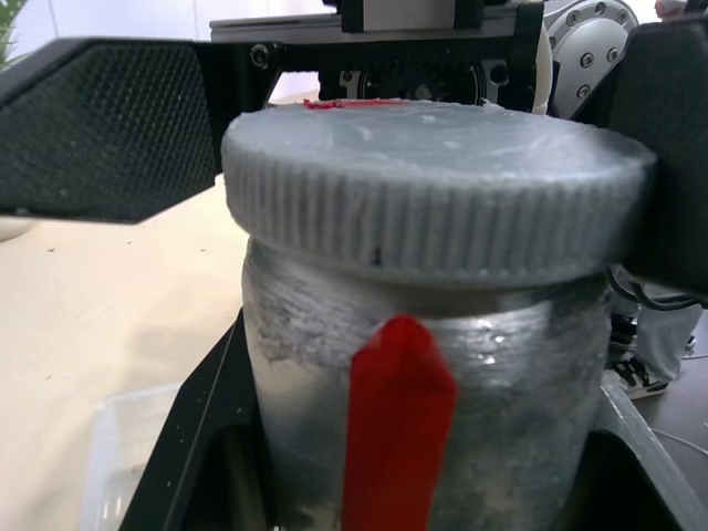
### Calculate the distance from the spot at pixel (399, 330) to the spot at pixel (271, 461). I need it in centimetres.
2.7 centimetres

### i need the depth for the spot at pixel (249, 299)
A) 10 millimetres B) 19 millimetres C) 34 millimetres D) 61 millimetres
D)

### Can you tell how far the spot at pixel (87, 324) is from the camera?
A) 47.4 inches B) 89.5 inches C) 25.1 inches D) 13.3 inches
D)

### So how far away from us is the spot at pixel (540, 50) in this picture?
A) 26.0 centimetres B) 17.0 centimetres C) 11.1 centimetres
C)

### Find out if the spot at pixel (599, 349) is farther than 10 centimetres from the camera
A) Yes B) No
B)

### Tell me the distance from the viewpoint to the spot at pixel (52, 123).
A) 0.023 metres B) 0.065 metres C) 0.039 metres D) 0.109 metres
B)

